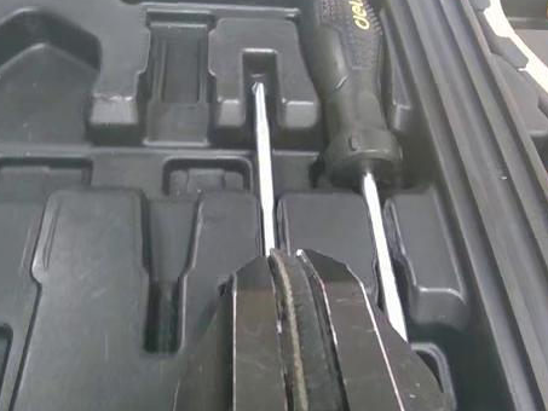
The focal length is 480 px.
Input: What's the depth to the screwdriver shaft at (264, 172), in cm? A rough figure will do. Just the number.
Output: 13
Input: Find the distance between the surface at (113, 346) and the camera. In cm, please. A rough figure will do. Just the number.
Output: 10
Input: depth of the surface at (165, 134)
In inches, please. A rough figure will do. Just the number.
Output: 5
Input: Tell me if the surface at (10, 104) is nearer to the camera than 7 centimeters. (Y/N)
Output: N
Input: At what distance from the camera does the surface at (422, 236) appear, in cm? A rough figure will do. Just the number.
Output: 12
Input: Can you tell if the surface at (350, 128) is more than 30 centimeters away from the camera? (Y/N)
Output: N
